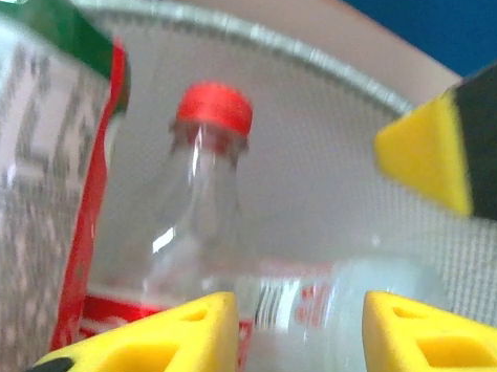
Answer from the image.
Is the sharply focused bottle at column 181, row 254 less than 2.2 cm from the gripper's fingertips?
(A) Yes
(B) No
B

